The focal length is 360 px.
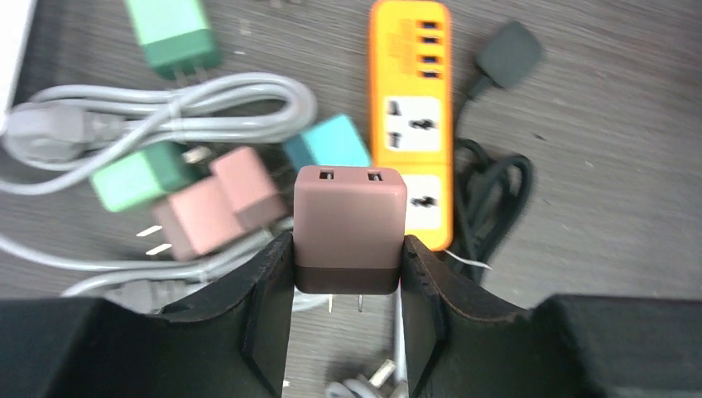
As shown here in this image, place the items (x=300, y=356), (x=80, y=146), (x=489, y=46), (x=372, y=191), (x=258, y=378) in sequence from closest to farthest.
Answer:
(x=258, y=378), (x=372, y=191), (x=80, y=146), (x=489, y=46), (x=300, y=356)

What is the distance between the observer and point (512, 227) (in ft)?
0.806

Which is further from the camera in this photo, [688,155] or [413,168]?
[688,155]

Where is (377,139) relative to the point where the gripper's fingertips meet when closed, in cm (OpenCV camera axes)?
(1.9, -5.6, 7.3)

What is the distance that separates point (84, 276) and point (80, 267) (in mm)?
30

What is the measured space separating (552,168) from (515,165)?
0.052 m

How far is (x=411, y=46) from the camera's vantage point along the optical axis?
0.223 metres

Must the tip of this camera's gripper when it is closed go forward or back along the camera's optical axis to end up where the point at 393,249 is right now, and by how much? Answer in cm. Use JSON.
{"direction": "back", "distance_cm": 2.0}

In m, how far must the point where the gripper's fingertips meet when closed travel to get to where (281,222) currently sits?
0.098

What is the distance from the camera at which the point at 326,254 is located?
5.05 inches

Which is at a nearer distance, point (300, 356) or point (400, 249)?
point (400, 249)

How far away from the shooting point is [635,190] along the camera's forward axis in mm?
281

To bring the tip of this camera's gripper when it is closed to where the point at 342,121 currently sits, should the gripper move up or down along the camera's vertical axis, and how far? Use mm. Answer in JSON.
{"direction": "up", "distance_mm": 68}

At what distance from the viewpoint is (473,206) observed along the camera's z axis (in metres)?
0.241

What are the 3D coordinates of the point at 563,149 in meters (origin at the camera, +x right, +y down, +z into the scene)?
(0.163, -0.040, 0.272)

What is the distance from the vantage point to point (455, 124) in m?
0.251

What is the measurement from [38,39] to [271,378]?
26.1 centimetres

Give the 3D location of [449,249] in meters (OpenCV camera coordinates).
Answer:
(0.066, 0.032, 0.239)

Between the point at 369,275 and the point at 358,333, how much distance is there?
140 millimetres

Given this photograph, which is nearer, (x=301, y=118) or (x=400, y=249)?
(x=400, y=249)

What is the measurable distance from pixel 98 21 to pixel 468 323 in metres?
0.283

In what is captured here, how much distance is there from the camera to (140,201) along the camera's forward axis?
0.650ft

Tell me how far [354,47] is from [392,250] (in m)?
0.174

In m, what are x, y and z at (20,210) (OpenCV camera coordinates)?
(-0.210, 0.006, 0.225)

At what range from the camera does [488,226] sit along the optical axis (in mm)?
257

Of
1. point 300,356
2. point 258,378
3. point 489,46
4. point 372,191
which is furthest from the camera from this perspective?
point 300,356

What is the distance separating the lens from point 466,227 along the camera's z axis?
0.779 feet
